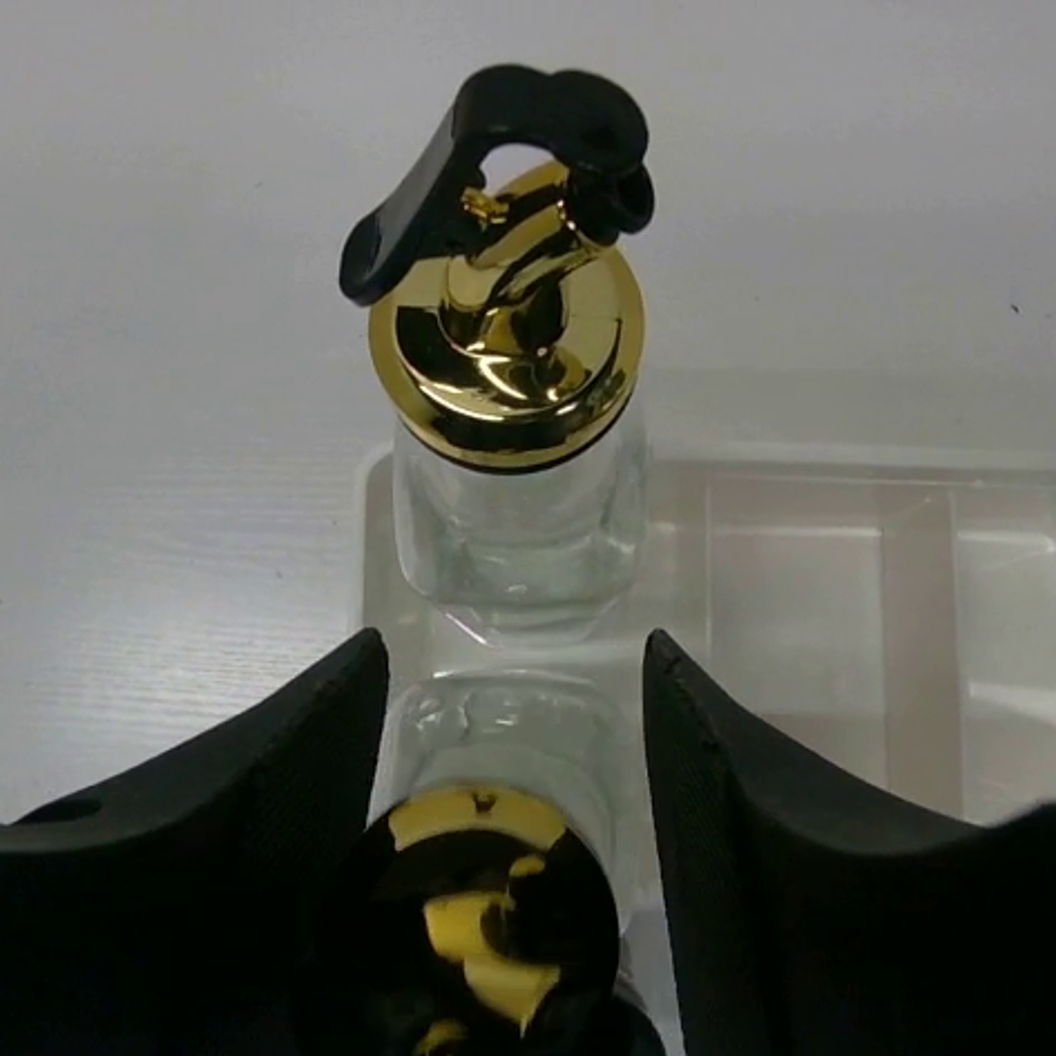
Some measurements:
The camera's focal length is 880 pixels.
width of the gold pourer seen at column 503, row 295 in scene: 3.6 cm
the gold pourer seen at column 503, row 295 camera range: 9.8 cm
